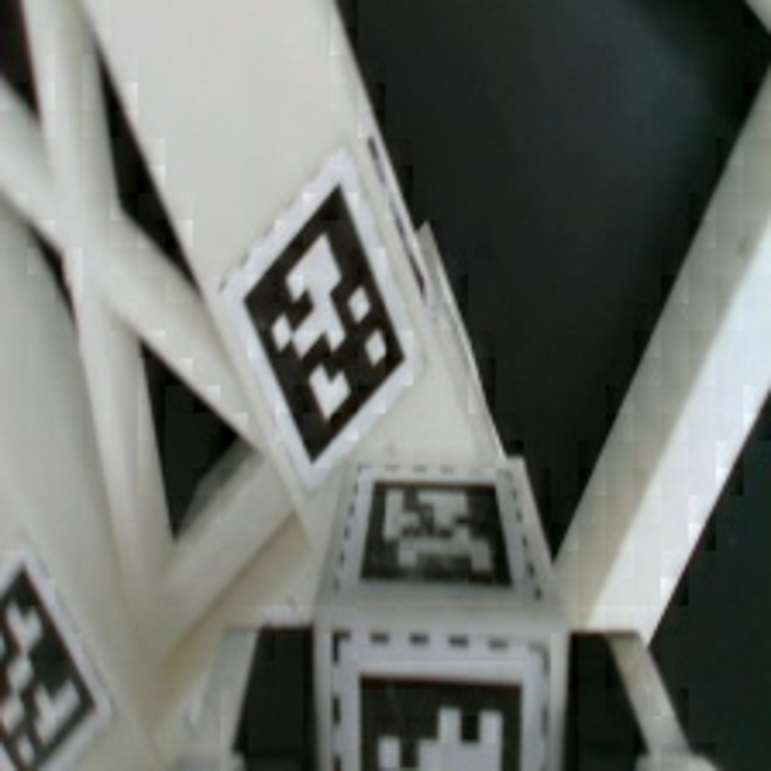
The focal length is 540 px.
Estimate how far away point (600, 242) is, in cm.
18.6
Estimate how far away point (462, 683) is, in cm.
6.3
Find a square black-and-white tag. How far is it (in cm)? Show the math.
Pixel: (318, 308)
Edge pixels: (248, 347), (396, 292)
Apparent size = sqrt((396 - 248)**2 + (347 - 292)**2) = 158 px
Real size ~ 2.5 cm
Depth = focal length * real size / apparent size = 540 * 2.5 / 158 = 8.5 cm
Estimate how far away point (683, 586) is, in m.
0.209
